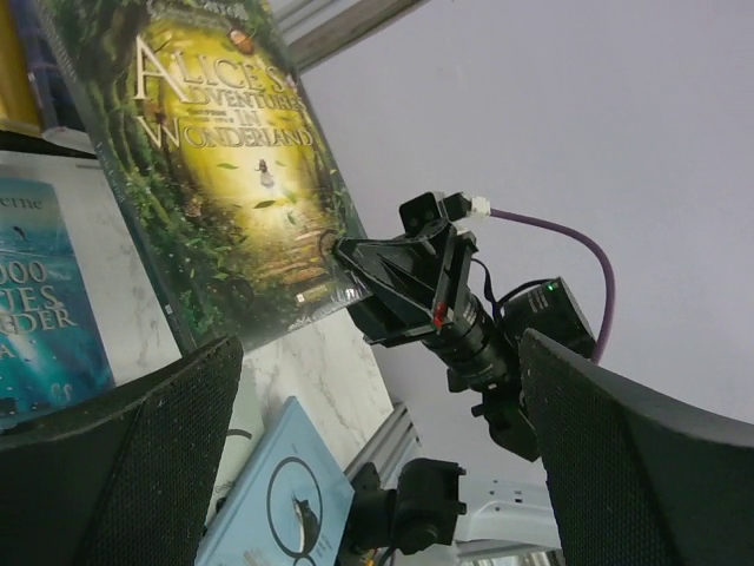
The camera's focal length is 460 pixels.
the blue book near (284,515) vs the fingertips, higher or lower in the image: lower
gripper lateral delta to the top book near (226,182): left 0.078 meters
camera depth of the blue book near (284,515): 0.430 meters
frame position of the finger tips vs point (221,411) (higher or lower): higher
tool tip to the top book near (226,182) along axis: 0.110 meters
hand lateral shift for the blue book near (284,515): left 0.091 meters
